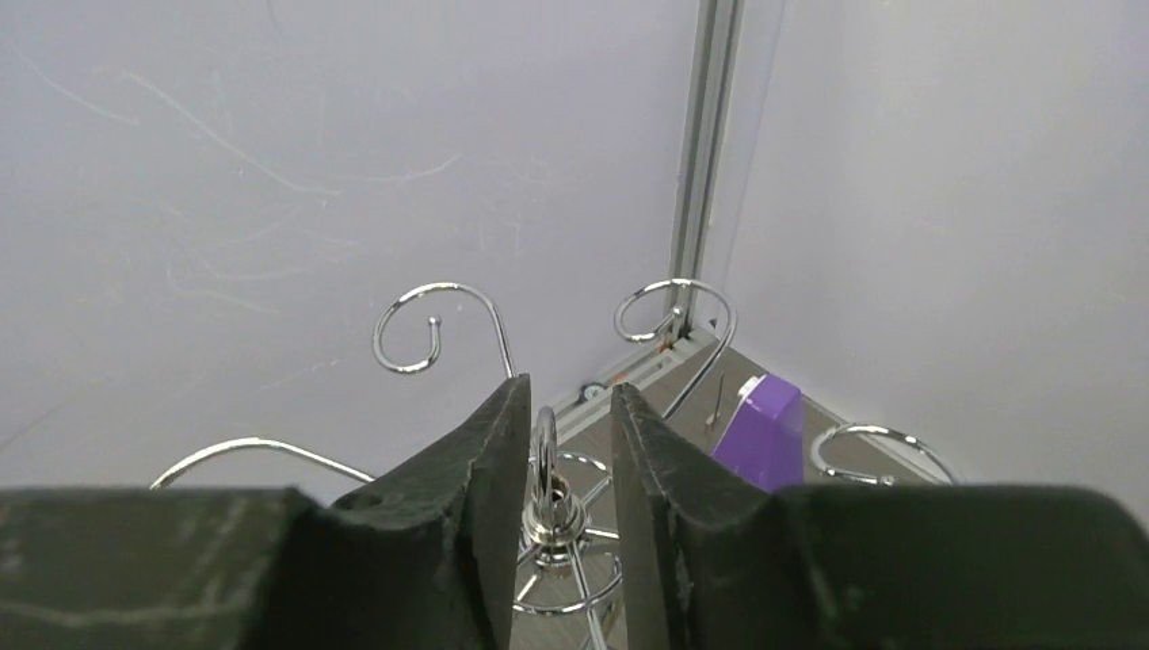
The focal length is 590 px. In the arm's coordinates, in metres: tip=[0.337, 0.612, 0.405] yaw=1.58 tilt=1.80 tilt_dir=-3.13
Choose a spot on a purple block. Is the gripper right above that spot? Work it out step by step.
Purple block: at (759, 446)
Where the gripper would land: (568, 489)
Gap right in the picture ≈ 0.124 m
Gap up in the picture ≈ 0.159 m
Picture right, in the arm's axes = (cos(yaw), sin(yaw)) = (cos(1.58), sin(1.58)) = (-0.009, 1.000)
Picture up, in the arm's axes = (-sin(yaw), cos(yaw)) = (-1.000, -0.009)
Move = gap right × picture right + gap up × picture up = 0.124 × (-0.009, 1.000) + 0.159 × (-1.000, -0.009) = (-0.160, 0.123) m
Goal = tip + move = (0.337, 0.612) + (-0.160, 0.123) = (0.177, 0.735) m
Distance to move = √((-0.160)² + 0.123²) = 0.202 m
Lined up (within 0.02 m)? 0.202 ≥ 0.02, so no
